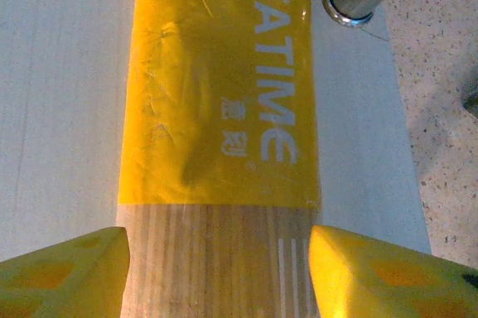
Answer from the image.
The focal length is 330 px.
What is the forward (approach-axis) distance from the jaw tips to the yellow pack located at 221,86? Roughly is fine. 5 centimetres
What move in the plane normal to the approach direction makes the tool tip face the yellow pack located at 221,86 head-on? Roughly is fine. right 0 centimetres, then up 3 centimetres
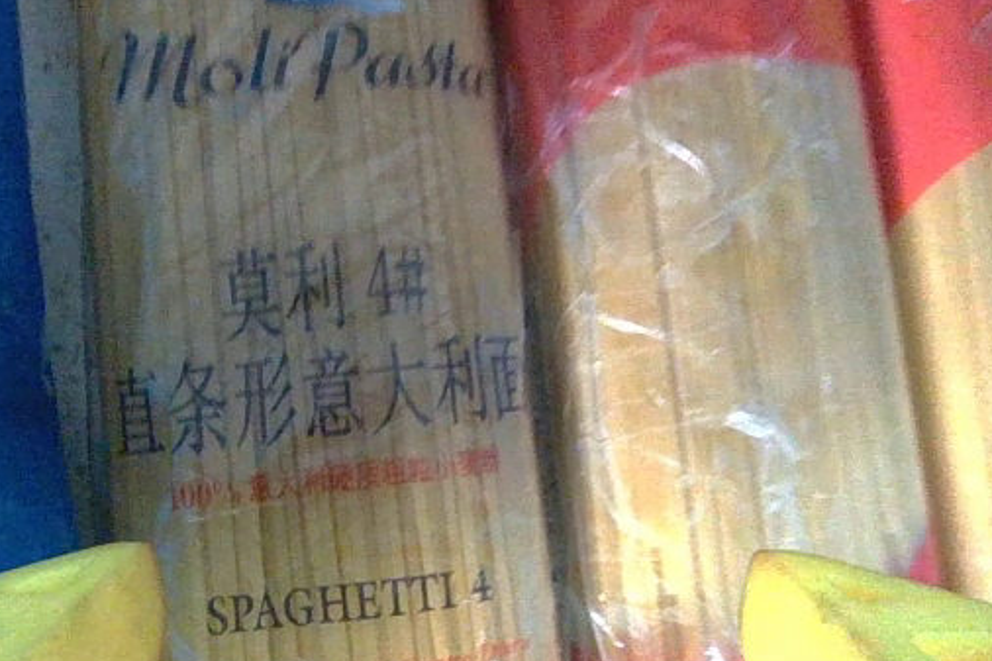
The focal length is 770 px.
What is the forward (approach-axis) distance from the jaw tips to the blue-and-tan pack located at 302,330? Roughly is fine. 4 centimetres
